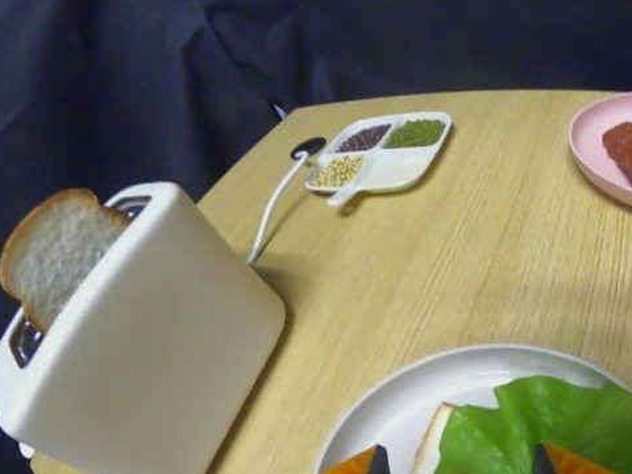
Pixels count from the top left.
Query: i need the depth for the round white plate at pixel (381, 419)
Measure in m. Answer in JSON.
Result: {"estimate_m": 0.243}
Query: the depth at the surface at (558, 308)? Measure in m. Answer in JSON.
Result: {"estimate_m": 0.258}
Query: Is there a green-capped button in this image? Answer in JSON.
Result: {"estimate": false}
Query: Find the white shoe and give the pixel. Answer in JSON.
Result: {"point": null}
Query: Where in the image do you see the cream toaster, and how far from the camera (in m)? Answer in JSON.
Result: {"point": [144, 346], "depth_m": 0.256}
